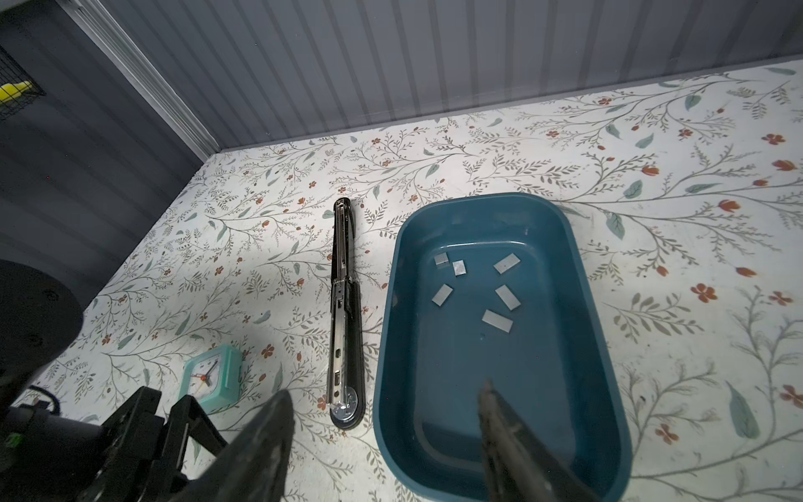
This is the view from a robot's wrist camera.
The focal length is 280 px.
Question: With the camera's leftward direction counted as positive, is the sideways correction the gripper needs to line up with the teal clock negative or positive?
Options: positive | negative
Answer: positive

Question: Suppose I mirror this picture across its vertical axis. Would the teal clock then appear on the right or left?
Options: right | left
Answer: right

